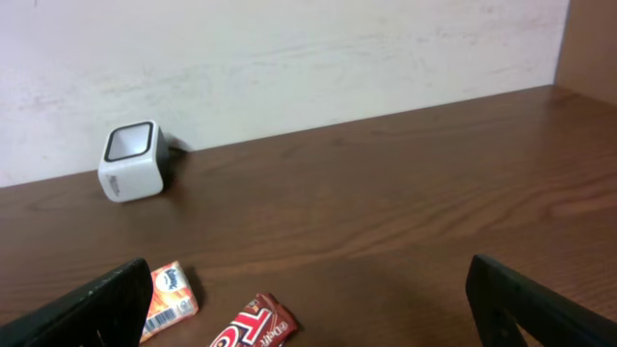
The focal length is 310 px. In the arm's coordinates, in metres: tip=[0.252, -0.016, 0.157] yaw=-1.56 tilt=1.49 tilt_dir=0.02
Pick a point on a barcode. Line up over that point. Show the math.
Barcode: at (166, 316)
Spot straight below the gripper: below the image
Error right in the image ≈ -0.148 m
Error up in the image ≈ 0.108 m
Image right, in the arm's axes = (cos(yaw), sin(yaw)) = (cos(-1.56), sin(-1.56)) = (0.011, -1.000)
Image up, in the arm's axes = (-sin(yaw), cos(yaw)) = (1.000, 0.011)
Move = error right · image right + error up · image up = -0.148 · (0.011, -1.000) + 0.108 · (1.000, 0.011) = (0.106, 0.149) m
New position = tip + move = (0.252, -0.016) + (0.106, 0.149) = (0.358, 0.133) m
Length of the move = √(0.106² + 0.149²) = 0.183 m
Lined up before moving (within 0.02 m)? 0.183 ≥ 0.02, so no
